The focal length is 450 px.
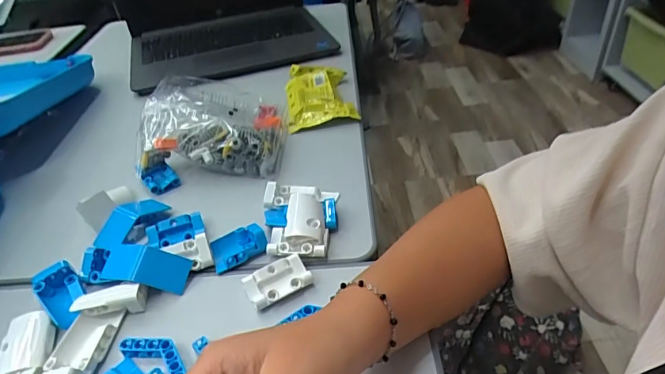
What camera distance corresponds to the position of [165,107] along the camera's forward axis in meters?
0.495

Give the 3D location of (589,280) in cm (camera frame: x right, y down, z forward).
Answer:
(17.9, 6.5, 31.6)

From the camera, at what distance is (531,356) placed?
2.631ft

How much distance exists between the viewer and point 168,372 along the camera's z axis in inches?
12.26

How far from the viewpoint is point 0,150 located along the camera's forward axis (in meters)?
0.514

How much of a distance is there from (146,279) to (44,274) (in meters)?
0.086

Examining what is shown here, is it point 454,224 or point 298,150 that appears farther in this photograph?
point 298,150

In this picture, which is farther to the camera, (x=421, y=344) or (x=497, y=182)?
(x=497, y=182)

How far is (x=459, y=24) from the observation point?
225.7 centimetres

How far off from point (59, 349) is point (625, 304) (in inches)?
15.70

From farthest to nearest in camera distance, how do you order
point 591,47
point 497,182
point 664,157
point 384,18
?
point 384,18, point 591,47, point 497,182, point 664,157

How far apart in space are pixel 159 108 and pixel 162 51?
0.312 metres

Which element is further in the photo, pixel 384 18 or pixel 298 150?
pixel 384 18

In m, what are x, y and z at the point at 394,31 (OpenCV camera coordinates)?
(0.281, -0.703, 2.052)

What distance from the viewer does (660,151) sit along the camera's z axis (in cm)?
26.4

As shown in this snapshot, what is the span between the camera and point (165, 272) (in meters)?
0.374

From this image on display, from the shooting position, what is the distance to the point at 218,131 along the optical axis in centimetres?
48.1

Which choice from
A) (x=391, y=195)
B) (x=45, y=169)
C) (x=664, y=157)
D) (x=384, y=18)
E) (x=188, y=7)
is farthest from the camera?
(x=384, y=18)

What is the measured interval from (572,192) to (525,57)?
1.815 m

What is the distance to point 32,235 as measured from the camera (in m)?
0.465

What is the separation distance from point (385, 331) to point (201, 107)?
0.335 metres

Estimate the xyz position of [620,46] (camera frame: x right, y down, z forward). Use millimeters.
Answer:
(1031, -504, 1628)

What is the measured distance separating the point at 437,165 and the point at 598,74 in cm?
76.8
